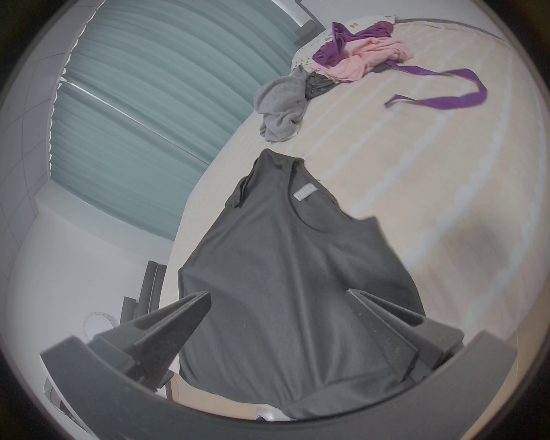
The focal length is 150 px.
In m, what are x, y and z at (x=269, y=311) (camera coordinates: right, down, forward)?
(-0.007, 0.121, 0.178)

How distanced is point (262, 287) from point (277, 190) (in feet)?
0.547

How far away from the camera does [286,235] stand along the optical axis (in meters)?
0.211

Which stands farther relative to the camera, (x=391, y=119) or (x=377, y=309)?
(x=391, y=119)

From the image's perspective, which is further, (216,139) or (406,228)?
(216,139)

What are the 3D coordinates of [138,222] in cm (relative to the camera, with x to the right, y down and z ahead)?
(-218.6, 3.6, 186.0)

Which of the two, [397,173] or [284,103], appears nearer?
[397,173]

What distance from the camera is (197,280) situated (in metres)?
0.366

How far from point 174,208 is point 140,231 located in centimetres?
87.0

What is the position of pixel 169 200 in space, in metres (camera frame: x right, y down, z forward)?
(-1.438, -0.270, 1.759)

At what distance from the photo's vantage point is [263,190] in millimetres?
302

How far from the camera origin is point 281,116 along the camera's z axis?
12.03 inches

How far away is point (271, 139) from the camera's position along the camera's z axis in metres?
0.369

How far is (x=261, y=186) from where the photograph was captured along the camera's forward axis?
0.312 meters

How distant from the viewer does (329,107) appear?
280mm

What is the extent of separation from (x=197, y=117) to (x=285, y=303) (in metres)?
1.686

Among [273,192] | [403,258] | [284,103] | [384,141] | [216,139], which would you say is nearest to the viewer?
[403,258]

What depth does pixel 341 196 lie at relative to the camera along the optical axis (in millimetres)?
178

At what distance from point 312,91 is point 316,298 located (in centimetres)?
51.4

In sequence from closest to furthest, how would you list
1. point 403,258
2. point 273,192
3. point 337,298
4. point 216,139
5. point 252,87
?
point 403,258 → point 337,298 → point 273,192 → point 252,87 → point 216,139

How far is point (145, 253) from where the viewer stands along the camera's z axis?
6.054 ft

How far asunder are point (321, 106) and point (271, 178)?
0.766 ft

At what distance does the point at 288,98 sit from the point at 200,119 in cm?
134.3
